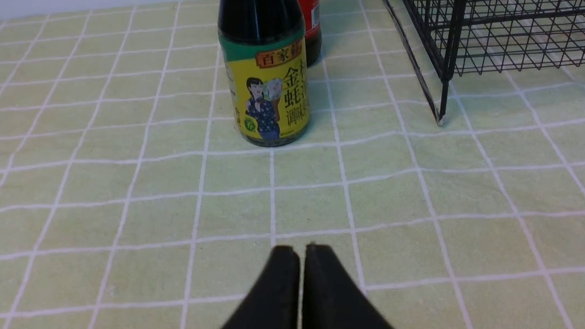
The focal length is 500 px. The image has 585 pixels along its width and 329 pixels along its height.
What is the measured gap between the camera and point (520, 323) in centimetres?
24.6

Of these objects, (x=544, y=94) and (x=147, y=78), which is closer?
(x=544, y=94)

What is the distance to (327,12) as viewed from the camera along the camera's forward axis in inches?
20.01

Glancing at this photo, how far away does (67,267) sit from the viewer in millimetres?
289

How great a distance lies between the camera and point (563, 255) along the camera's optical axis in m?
0.274

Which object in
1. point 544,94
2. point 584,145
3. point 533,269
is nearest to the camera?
point 533,269

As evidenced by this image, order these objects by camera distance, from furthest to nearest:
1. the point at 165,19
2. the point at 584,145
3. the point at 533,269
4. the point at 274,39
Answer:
the point at 165,19
the point at 584,145
the point at 274,39
the point at 533,269

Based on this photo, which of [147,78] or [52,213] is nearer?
[52,213]

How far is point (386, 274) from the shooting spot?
0.891 feet

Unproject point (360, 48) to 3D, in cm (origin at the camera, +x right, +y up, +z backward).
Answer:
(6.2, 10.5, -45.0)

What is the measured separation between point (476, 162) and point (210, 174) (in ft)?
0.588

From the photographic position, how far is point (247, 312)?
0.279 feet

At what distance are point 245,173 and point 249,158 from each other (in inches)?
0.57

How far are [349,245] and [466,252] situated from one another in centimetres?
6.5

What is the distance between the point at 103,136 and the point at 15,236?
0.100 metres

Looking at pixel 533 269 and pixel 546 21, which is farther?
pixel 546 21

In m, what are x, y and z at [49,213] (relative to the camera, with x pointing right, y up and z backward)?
(-0.157, -0.032, -0.321)

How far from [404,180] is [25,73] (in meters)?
0.357

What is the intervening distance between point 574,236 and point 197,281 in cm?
21.3

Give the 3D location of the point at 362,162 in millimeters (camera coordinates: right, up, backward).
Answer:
(48, 1, -339)

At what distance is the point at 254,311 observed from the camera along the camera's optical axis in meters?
0.085

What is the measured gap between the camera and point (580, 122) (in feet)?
1.168

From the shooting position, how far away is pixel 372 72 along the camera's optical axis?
420 millimetres
